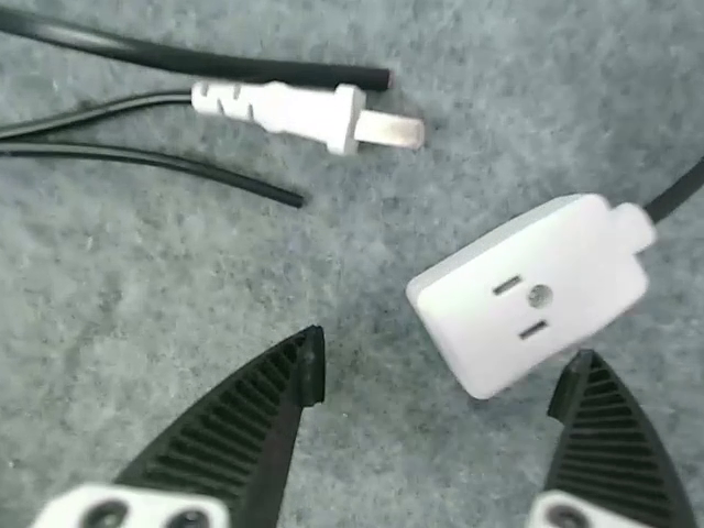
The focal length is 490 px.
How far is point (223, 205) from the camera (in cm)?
12.4
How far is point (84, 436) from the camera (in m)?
0.126
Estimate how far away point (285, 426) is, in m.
0.101
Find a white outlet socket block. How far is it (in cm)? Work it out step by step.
Location: (528, 290)
Edges: (437, 346), (650, 218)
Size in the image = √((650 − 437)² + (346 − 218)²) = 249 px
Actual size ≈ 5.7 cm
Distance = focal length × actual size / size in the image = 490 × 5.7 / 249 = 11.2 cm
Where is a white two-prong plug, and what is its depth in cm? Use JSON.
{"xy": [292, 110], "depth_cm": 10.6}
